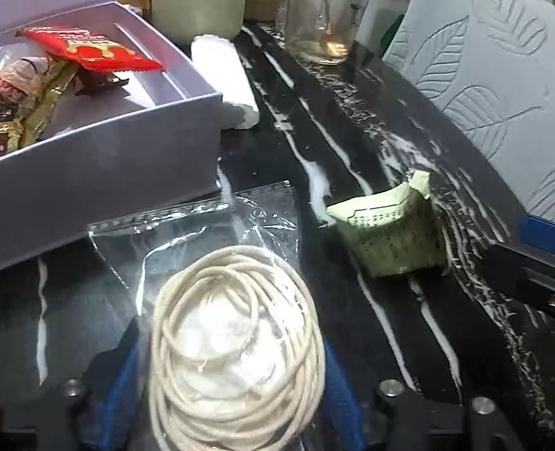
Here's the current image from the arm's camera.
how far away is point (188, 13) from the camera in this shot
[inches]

10.2 inches

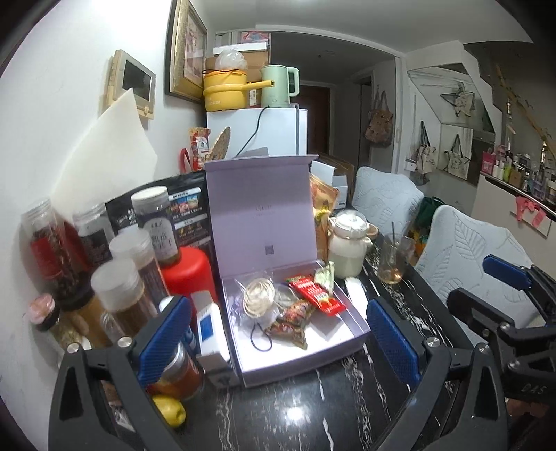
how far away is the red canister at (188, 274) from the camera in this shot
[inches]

11.9 inches

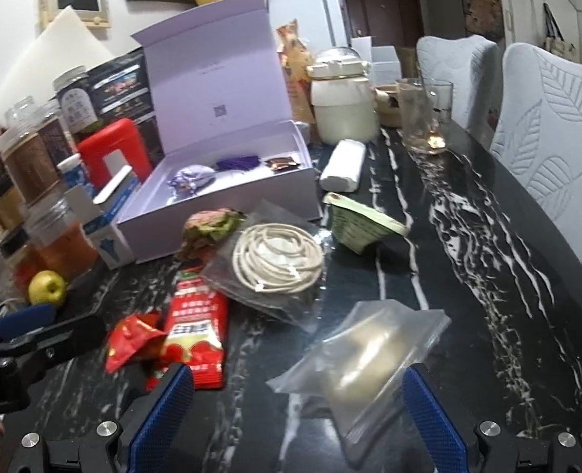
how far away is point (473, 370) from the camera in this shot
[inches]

5.8 inches

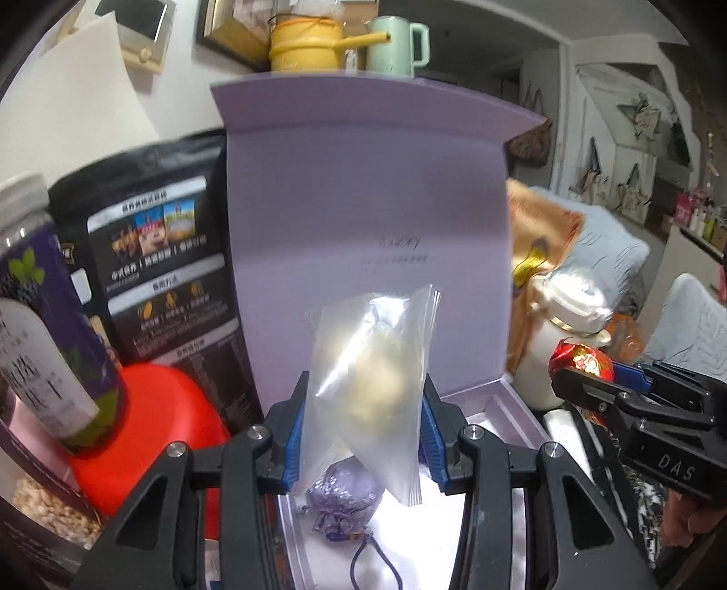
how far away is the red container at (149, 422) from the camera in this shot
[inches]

3.7 inches

